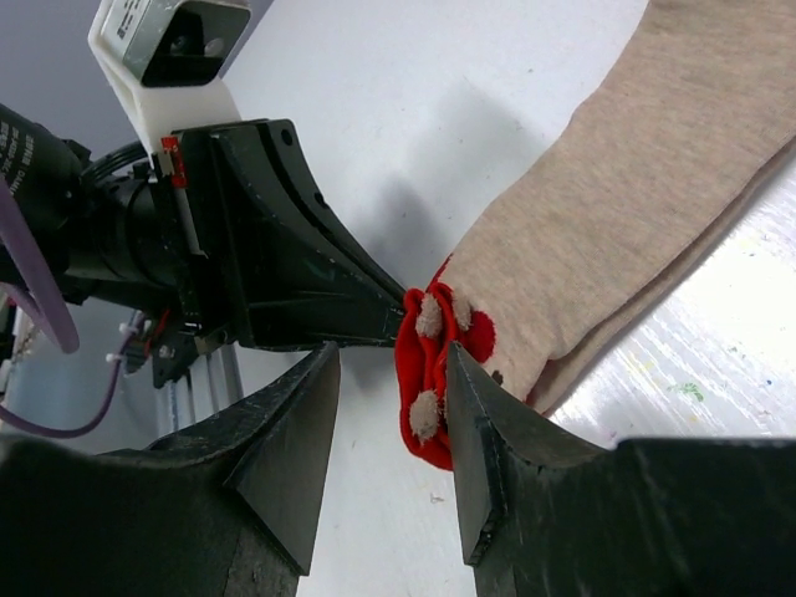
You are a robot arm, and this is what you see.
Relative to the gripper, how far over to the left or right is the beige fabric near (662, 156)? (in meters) 0.102 meters right or so.
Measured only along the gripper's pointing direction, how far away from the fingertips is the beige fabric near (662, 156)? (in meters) About 0.079 meters.
